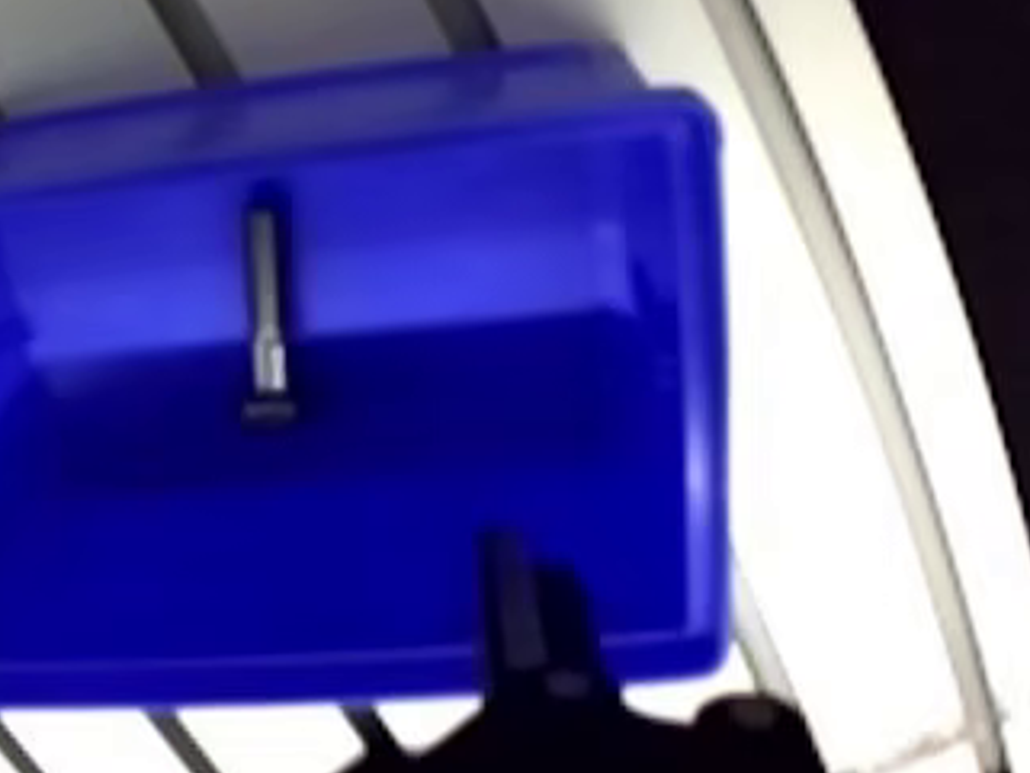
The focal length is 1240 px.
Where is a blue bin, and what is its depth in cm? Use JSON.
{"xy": [190, 553], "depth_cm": 24.9}
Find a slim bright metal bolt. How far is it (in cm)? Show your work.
Pixel: (267, 408)
Edge pixels: (269, 206), (269, 421)
Size in pixels = 421 - 206 = 215 px
True size: about 4.5 cm
Depth = focal length * true size / size in pixels = 1240 * 4.5 / 215 = 26.0 cm
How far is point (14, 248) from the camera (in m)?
0.26
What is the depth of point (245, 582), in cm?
24.0
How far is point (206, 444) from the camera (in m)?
0.27
